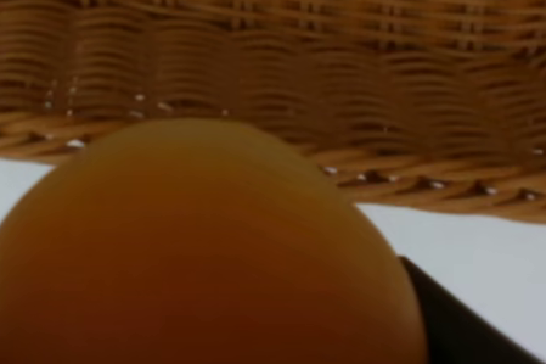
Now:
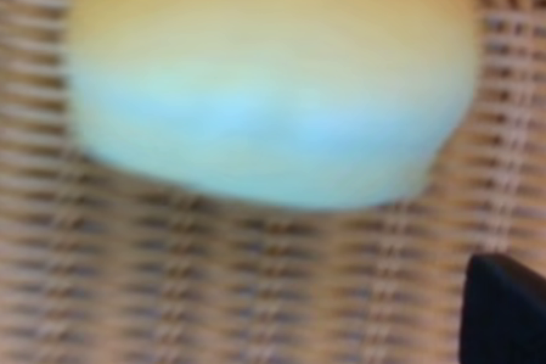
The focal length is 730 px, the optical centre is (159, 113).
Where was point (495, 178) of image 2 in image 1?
out of view
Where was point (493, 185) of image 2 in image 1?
out of view
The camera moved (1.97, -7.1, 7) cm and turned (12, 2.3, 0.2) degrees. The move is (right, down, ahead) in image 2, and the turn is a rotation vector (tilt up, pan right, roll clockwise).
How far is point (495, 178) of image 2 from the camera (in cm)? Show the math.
Same point in image 1: out of view, so can't triangulate
Depth ≈ 18.5 cm
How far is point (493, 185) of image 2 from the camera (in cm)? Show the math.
Same point in image 1: out of view, so can't triangulate
Depth ≈ 18.5 cm
